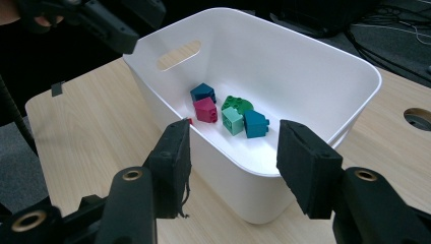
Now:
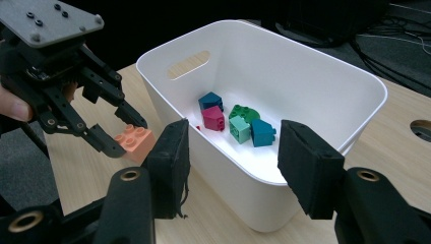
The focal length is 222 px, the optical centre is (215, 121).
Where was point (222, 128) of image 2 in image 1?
[214, 120]
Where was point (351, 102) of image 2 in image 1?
[345, 90]
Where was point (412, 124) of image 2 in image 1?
[405, 112]
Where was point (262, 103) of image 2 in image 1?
[255, 93]
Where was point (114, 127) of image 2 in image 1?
[104, 121]
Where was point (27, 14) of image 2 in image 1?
out of view
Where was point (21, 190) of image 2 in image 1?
[15, 187]
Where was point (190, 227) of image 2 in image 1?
[183, 220]
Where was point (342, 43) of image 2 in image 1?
[336, 33]
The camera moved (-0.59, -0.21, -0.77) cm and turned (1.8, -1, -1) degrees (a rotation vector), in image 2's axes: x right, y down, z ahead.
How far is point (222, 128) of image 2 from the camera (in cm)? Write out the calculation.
In image 1: (214, 120)
Lens distortion: small
Corrected for the turn = (214, 120) rotated by (-1.8, 1, 1) degrees = (218, 127)
Disparity in x = 218 - 222 = -4 px, too small to triangulate
Depth ≈ 37.8 cm
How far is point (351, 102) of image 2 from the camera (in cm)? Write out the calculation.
In image 1: (345, 90)
Lens distortion: small
Corrected for the turn = (345, 90) rotated by (-1.8, 1, 1) degrees = (350, 99)
Disparity in y = 99 - 102 = -3 px, too small to triangulate
Depth ≈ 25.8 cm
